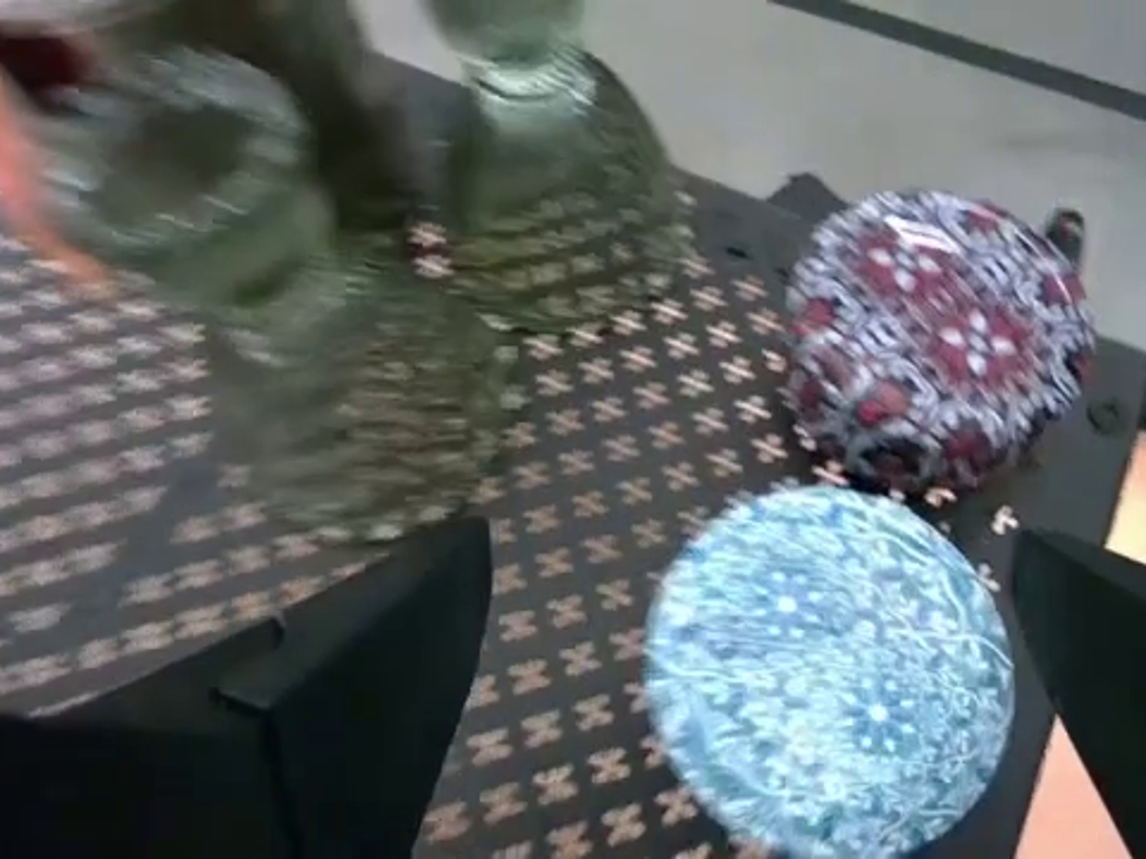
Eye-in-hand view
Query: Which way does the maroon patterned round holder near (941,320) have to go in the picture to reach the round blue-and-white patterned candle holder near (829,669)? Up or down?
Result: Down
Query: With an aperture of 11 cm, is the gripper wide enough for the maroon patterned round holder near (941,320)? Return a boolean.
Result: True
